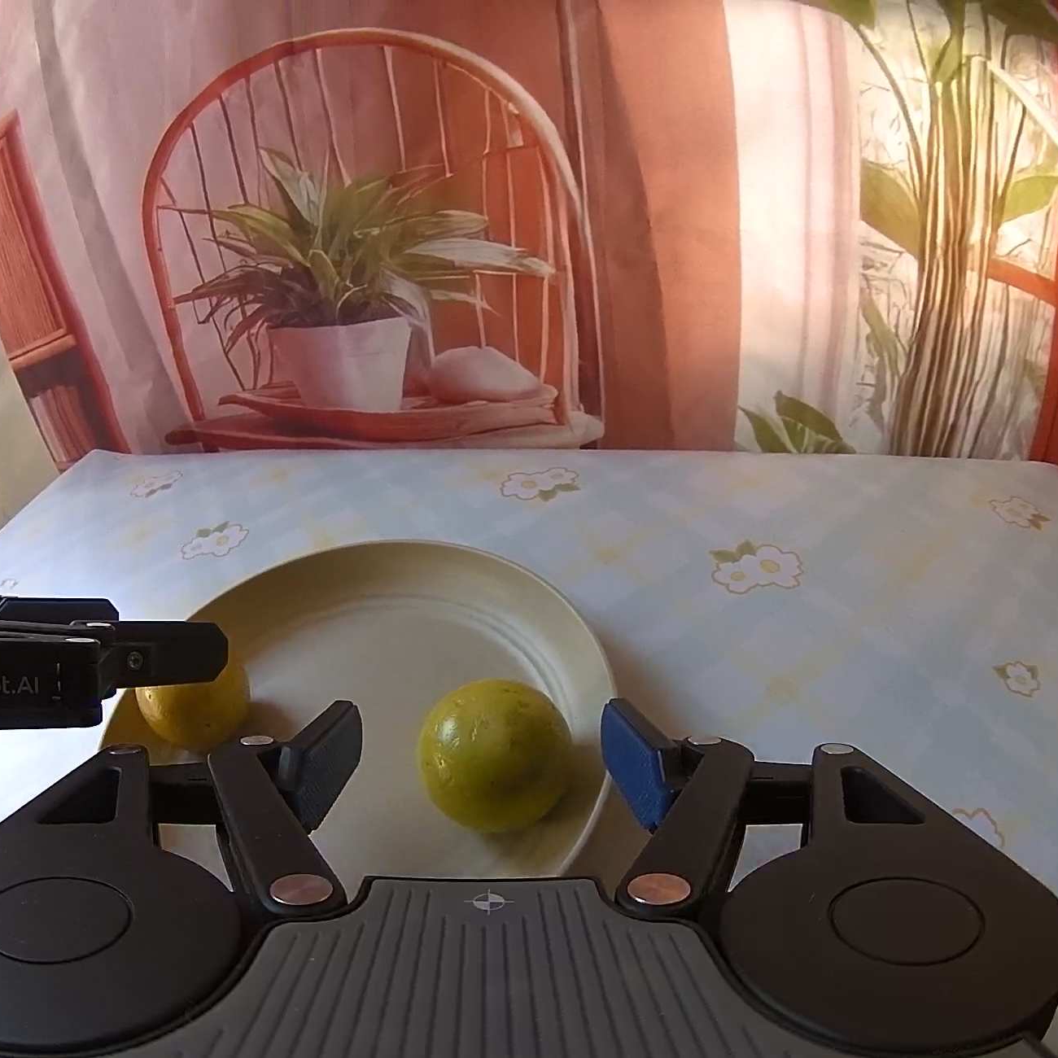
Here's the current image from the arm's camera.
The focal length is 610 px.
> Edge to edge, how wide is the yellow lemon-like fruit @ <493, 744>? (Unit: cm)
Maybe 4 centimeters.
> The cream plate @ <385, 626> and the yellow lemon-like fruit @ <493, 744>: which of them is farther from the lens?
The cream plate is further away.
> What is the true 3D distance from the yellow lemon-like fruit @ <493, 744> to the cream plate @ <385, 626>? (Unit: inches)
Close to 4 inches.
